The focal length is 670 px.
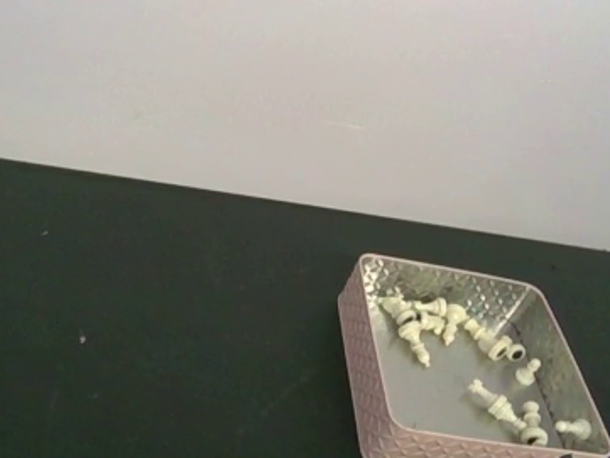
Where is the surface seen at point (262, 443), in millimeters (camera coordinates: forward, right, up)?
(439, -29, -145)

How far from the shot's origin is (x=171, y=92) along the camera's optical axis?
0.590 metres

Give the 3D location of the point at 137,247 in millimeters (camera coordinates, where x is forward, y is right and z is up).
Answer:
(551, -142, -16)

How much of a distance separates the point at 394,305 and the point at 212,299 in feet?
0.520

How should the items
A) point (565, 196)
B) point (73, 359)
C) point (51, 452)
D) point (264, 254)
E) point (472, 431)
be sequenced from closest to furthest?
point (51, 452), point (73, 359), point (472, 431), point (264, 254), point (565, 196)

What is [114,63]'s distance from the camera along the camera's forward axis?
56.3cm

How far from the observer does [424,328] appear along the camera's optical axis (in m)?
0.568

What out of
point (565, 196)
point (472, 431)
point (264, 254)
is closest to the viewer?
point (472, 431)

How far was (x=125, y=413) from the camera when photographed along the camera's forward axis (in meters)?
0.423

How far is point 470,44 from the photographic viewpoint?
0.613 meters

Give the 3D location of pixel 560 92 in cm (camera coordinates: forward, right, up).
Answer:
(66.2, 24.1, 12.9)

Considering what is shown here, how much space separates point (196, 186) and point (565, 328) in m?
0.381

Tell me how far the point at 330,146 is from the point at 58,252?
28.0 centimetres

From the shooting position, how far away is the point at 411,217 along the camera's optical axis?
731 mm

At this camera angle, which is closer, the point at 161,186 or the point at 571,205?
the point at 161,186

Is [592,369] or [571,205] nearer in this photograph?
[592,369]

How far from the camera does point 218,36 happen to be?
22.26 inches

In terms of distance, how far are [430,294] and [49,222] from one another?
334 mm

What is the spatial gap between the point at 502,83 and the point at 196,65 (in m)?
0.285

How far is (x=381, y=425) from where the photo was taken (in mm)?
442

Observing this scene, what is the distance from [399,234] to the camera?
694 mm

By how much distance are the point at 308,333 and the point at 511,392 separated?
0.172m

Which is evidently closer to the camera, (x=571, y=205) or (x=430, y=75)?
(x=430, y=75)
